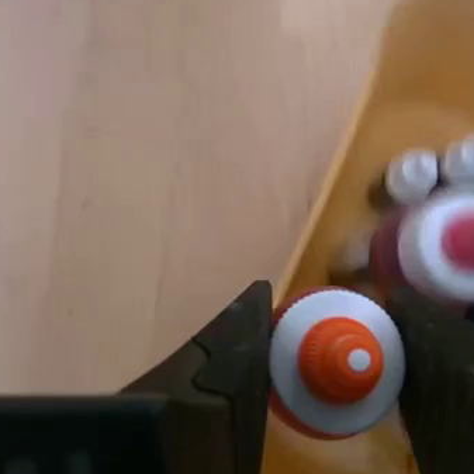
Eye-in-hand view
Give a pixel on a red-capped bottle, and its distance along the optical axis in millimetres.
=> [464, 245], 109 mm
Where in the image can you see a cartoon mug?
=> Can't see any cartoon mug.
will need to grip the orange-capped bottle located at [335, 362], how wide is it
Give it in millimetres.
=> Around 25 mm.
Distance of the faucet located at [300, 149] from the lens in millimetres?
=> Not in frame.
